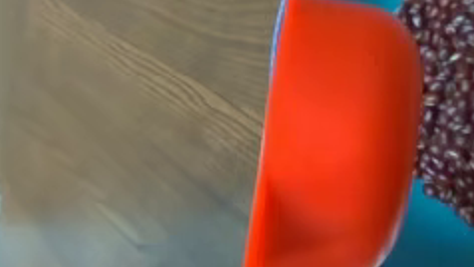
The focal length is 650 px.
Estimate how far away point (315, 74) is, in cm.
12.3
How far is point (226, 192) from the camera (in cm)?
50.1
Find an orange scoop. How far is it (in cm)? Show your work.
Pixel: (341, 112)
Edge pixels: (258, 173), (406, 195)
Apparent size = √((406 - 258)² + (195 - 173)²) = 150 px
Physical size ≈ 3.0 cm
Distance = focal length · physical size / apparent size = 650 · 3.0 / 150 = 13.0 cm
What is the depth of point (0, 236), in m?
0.971
